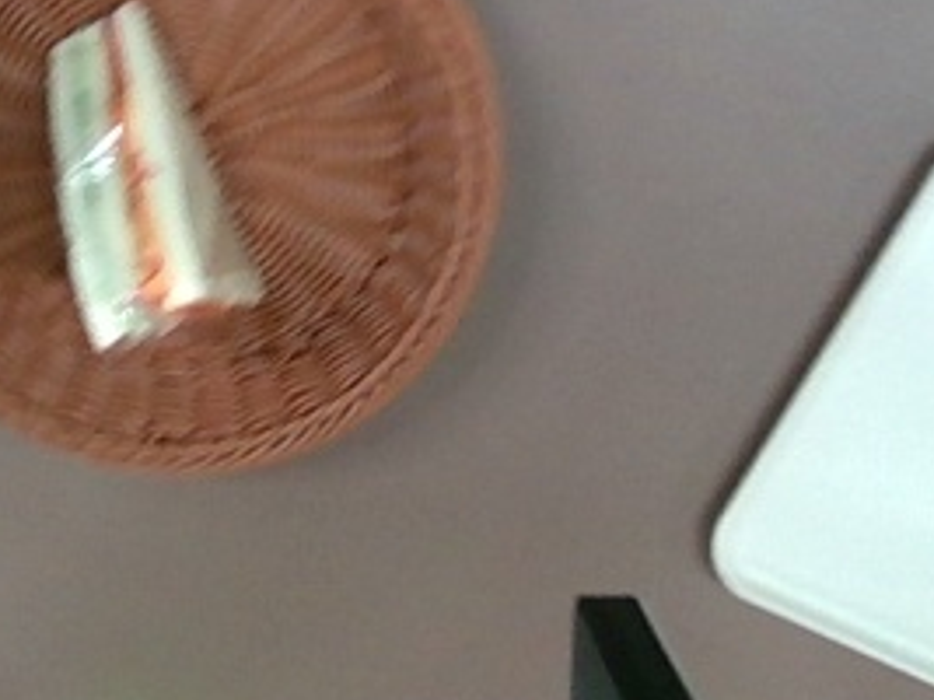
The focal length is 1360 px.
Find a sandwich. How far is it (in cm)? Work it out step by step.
Pixel: (141, 176)
Opposite edges: (56, 209), (204, 147)
Size in pixels = sqrt((204 - 56)^2 + (209 - 147)^2) = 160 px
Physical size: about 6.9 cm
Distance = focal length * physical size / size in pixels = 1360 * 6.9 / 160 = 58.6 cm
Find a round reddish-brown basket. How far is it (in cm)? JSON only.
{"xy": [348, 61], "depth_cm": 61.9}
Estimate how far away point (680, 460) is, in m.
0.673
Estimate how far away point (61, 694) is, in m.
0.722
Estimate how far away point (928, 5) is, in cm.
61.3
